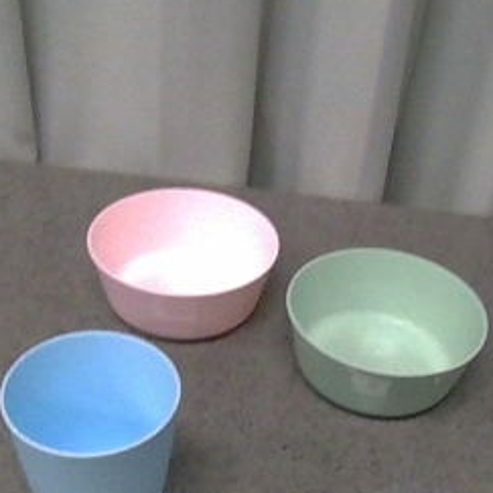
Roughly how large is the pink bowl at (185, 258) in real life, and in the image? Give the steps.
Actual size ≈ 11.3 cm
Edges: (96, 264), (272, 264)
Size in the image = 272 - 96 = 176 px
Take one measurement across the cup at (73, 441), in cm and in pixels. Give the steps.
Actual size ≈ 6.3 cm
Edges: (15, 441), (171, 441)
Size in the image = 171 - 15 = 156 px
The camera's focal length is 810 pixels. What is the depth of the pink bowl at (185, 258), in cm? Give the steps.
Depth = focal length * actual size / size in the image = 810 * 11.3 / 176 = 52.0 cm
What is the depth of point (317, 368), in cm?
45.7
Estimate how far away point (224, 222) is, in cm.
55.7
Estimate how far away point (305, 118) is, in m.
0.640
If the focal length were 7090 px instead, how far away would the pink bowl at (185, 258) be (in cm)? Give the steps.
Depth = focal length * actual size / size in the image = 7090 * 11.3 / 176 = 455.2 cm
